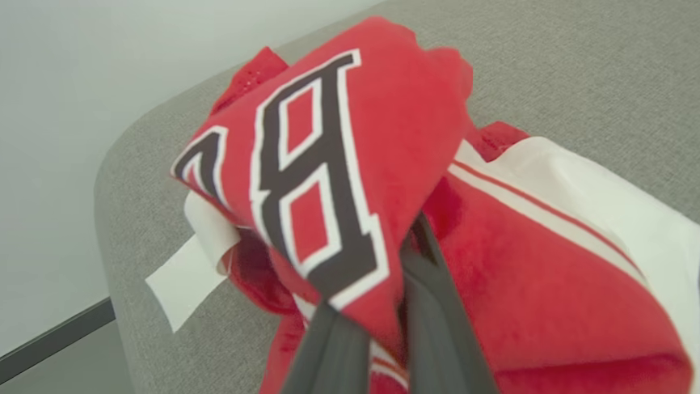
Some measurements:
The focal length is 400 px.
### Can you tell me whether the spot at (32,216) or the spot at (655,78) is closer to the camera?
The spot at (655,78).

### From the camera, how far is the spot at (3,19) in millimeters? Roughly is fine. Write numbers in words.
Three hundred twenty-five millimetres.

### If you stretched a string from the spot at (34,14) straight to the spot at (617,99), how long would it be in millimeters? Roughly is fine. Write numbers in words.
Four hundred forty-seven millimetres.

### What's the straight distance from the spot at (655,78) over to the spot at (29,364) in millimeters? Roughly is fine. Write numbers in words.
Seven hundred twenty-one millimetres.

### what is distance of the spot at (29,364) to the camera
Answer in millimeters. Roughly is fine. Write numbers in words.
Five hundred fourteen millimetres.

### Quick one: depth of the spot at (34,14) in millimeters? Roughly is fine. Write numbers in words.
Three hundred thirty-three millimetres.

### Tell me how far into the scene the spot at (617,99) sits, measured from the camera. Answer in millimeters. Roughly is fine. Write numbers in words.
Two hundred twenty-five millimetres.

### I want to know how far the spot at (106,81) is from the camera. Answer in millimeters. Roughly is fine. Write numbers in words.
Four hundred two millimetres.

